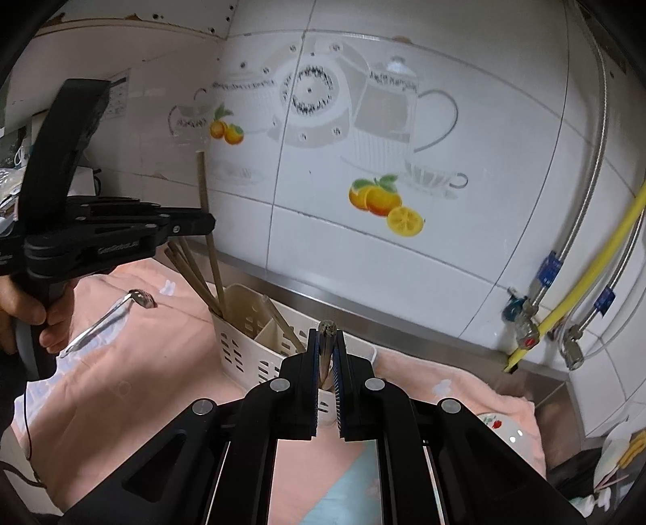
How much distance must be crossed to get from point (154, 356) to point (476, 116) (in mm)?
559

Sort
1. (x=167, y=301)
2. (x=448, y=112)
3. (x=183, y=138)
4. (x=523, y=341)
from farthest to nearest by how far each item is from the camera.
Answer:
(x=167, y=301), (x=183, y=138), (x=523, y=341), (x=448, y=112)

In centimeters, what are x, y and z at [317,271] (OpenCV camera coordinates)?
(-0.7, -0.5, 36.7)

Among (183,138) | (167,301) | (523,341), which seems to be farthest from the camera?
(167,301)

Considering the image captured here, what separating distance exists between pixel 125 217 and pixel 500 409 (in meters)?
0.554

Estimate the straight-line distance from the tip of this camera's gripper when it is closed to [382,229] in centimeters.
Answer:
21.1

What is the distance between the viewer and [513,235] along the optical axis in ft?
0.799

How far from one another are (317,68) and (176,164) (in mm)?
284

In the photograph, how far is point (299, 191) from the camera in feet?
1.023

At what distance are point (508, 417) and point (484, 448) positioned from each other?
1.472 ft

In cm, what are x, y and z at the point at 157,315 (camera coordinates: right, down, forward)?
(-30.6, 7.5, 38.5)

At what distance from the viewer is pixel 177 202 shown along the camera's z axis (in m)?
0.388

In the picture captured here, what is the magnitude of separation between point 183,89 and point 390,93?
317 millimetres

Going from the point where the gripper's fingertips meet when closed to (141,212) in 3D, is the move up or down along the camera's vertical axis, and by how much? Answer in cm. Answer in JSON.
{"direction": "up", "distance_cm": 8.5}

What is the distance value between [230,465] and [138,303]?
0.469 m

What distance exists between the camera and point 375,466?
0.266 m

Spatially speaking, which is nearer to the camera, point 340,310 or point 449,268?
point 449,268

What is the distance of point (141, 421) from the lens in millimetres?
234

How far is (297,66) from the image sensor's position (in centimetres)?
22.2

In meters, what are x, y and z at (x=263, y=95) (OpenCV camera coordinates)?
(-0.075, -0.231, 0.253)

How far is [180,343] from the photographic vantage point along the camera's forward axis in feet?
1.189

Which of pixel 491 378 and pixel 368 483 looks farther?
pixel 491 378

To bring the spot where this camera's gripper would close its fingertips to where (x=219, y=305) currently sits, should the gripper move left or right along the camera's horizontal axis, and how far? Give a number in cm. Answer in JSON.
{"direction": "left", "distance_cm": 11.5}

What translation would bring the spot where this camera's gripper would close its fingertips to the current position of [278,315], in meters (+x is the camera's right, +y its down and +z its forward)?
(-0.053, 0.012, 0.165)

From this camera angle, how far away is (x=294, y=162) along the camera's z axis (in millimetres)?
292

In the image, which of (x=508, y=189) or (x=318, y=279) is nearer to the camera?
(x=508, y=189)

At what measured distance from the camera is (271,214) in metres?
0.342
